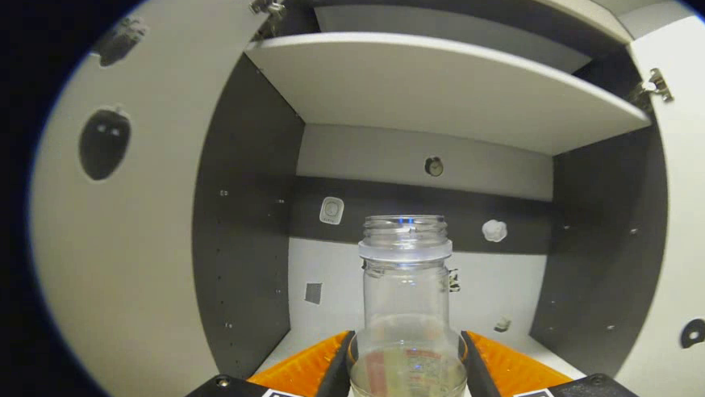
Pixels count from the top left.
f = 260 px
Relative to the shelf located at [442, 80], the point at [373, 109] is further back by 11 cm.
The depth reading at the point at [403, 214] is 41 cm.
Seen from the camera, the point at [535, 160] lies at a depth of 39 cm.
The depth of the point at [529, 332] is 36 cm.
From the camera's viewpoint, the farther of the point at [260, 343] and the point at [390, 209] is the point at [390, 209].
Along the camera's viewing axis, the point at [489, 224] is 39 cm out.
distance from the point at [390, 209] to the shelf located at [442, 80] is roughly 24 cm
